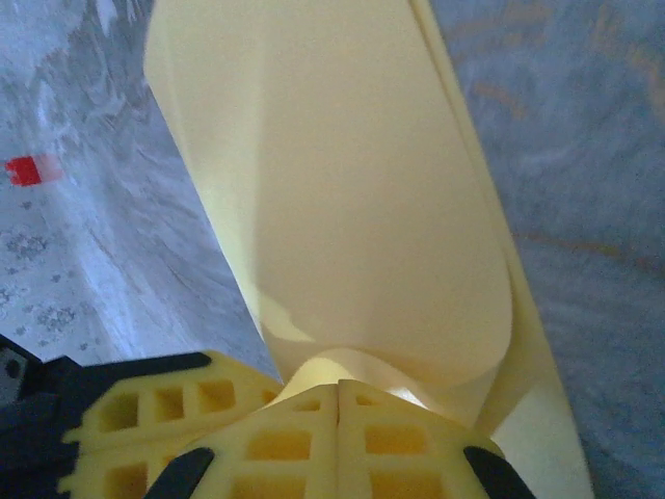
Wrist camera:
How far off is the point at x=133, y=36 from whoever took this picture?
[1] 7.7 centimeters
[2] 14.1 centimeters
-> [2]
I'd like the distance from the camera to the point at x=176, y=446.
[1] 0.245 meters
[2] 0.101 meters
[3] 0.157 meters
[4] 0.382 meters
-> [2]
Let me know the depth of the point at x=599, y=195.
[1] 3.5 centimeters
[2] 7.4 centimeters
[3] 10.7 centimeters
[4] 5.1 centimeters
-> [4]
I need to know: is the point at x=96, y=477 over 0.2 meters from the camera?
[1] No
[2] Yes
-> [1]
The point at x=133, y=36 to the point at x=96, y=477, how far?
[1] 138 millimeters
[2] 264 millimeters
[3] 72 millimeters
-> [1]
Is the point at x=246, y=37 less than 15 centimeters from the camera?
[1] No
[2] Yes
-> [2]
